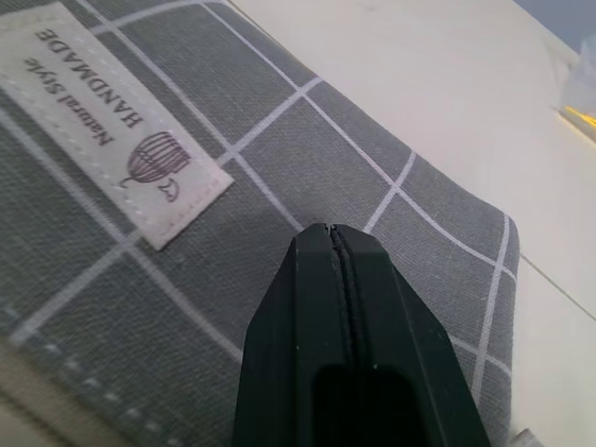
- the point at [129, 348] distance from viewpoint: 7.3 cm
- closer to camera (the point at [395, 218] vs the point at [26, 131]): the point at [26, 131]
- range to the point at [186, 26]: 11.8 cm
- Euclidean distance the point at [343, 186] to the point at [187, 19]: 6.7 cm
